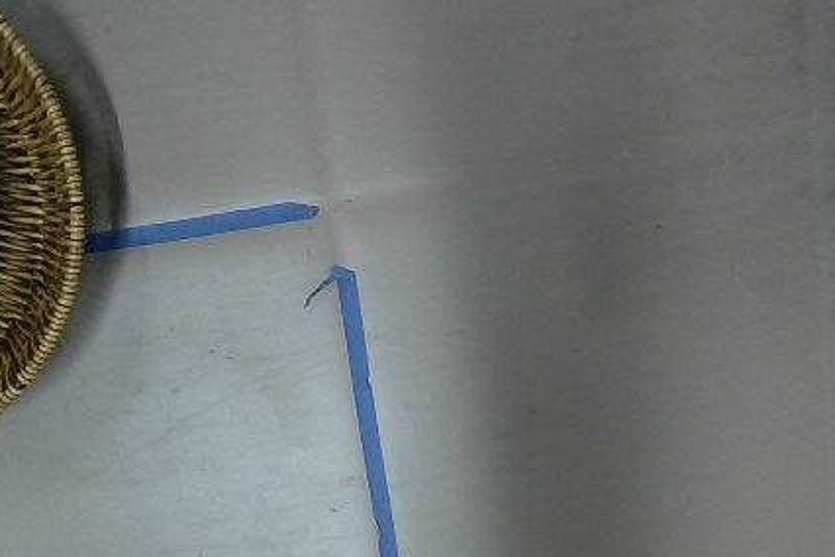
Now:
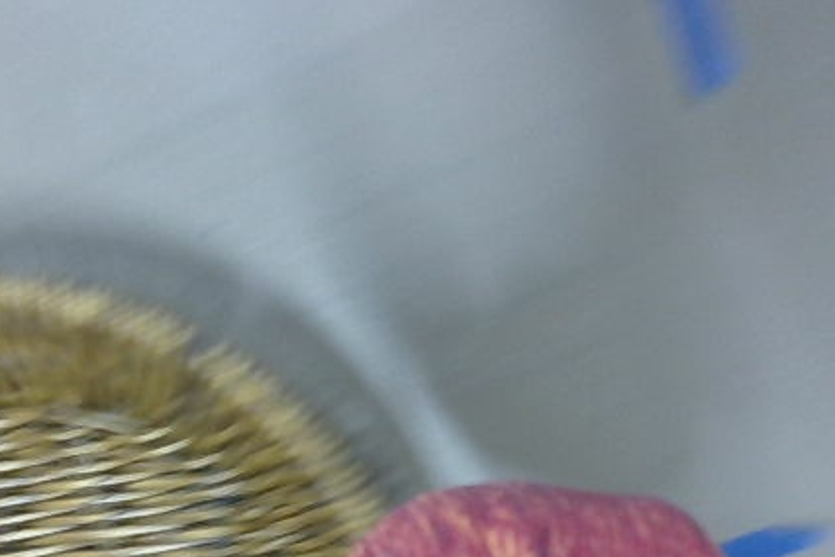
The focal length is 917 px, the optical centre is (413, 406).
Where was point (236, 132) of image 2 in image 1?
out of view
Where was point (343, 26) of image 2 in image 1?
out of view
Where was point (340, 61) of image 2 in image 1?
out of view
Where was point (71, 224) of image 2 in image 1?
out of view
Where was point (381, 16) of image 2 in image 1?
out of view
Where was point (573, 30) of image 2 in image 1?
out of view
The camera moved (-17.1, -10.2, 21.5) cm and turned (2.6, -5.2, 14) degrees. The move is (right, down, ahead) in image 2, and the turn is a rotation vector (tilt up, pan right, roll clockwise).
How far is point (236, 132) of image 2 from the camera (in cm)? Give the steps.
Match in image 1: out of view, so can't triangulate
Estimated depth ≈ 23.9 cm
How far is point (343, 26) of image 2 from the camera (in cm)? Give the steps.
Match in image 1: out of view, so can't triangulate
Estimated depth ≈ 23.2 cm
